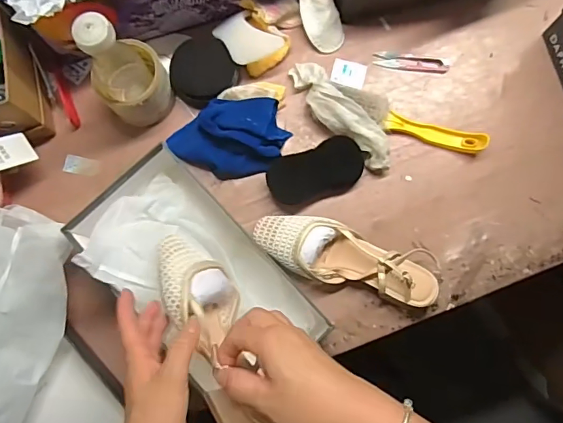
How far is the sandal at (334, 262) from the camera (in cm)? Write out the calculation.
Endpoints: (254, 226), (439, 289)
Real span ~ 24.5 cm
Span in pixels = sqrt((439 - 254)**2 + (289 - 226)**2) = 195 px
Focal length ~ 470 px
Depth = focal length * real span / span in pixels = 470 * 24.5 / 195 = 59.1 cm
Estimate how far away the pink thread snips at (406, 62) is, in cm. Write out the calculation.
Endpoints: (373, 59), (449, 67)
Real span ~ 10.8 cm
Span in pixels = sqrt((449 - 373)**2 + (67 - 59)**2) = 76 px
Depth = focal length * real span / span in pixels = 470 * 10.8 / 76 = 66.8 cm
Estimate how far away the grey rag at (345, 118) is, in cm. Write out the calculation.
Endpoints: (289, 70), (390, 163)
Real span ~ 18.3 cm
Span in pixels = sqrt((390 - 289)**2 + (163 - 70)**2) = 137 px
Depth = focal length * real span / span in pixels = 470 * 18.3 / 137 = 62.8 cm
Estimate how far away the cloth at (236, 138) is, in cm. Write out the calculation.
Endpoints: (167, 139), (289, 138)
Real span ~ 16.3 cm
Span in pixels = sqrt((289 - 167)**2 + (139 - 138)**2) = 122 px
Depth = focal length * real span / span in pixels = 470 * 16.3 / 122 = 62.8 cm
